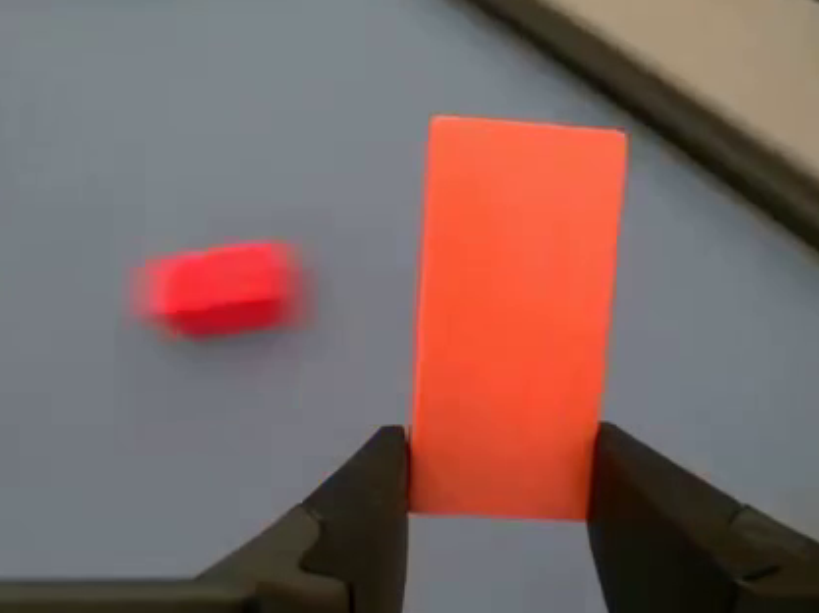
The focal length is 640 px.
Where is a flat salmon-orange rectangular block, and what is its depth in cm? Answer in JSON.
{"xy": [521, 309], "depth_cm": 10.0}
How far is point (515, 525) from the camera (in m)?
0.246
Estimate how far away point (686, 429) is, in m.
0.249
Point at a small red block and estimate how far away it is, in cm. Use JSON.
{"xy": [217, 287], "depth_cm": 28.1}
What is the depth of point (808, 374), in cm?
24.8
